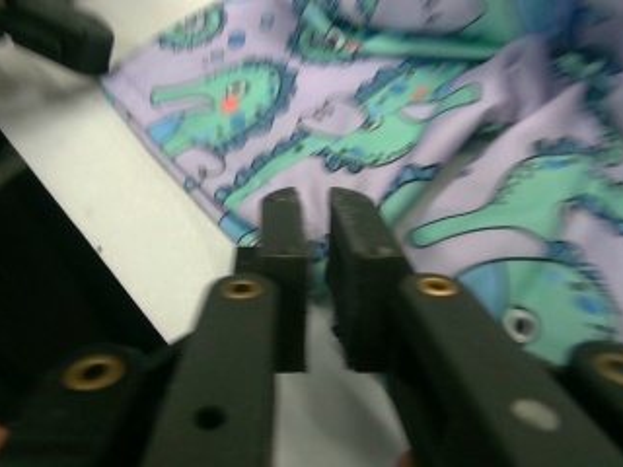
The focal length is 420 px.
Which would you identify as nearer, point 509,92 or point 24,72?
point 509,92

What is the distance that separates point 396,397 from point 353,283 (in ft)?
0.073

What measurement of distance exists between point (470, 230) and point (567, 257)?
24mm

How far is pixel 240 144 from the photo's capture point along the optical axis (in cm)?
15.7

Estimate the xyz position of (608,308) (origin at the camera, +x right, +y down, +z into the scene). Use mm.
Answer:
(69, 17, 102)

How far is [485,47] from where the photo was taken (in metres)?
0.149

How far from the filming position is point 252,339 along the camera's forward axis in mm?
61

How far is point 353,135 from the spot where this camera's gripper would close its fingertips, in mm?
54

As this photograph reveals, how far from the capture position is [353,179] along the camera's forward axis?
126 mm

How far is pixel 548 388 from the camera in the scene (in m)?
0.053

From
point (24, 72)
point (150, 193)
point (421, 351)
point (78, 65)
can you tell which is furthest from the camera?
point (24, 72)

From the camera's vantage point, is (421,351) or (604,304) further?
(604,304)

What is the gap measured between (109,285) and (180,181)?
4.5 centimetres

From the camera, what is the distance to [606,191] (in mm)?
119

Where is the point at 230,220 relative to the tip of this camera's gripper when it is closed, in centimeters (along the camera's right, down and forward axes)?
(-2.8, -1.1, 2.5)

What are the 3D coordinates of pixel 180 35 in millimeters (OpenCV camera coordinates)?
(-66, -99, 208)

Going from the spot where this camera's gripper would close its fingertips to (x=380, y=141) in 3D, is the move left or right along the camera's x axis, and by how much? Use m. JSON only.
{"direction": "right", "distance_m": 0.021}

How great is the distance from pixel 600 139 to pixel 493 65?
0.040 meters

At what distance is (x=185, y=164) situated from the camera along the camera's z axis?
0.159 m

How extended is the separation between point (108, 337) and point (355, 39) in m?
0.147

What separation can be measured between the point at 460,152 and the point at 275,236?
74mm

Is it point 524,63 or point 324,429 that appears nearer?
point 324,429

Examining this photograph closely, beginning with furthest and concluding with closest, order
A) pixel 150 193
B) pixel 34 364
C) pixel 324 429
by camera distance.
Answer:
pixel 150 193
pixel 34 364
pixel 324 429

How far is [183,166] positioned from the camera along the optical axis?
15.9cm

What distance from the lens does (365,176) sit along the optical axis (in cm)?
12.6

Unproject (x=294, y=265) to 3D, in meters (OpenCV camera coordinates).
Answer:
(-0.003, 0.006, 0.079)

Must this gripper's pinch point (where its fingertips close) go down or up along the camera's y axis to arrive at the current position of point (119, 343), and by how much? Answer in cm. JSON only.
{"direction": "down", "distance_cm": 2.7}
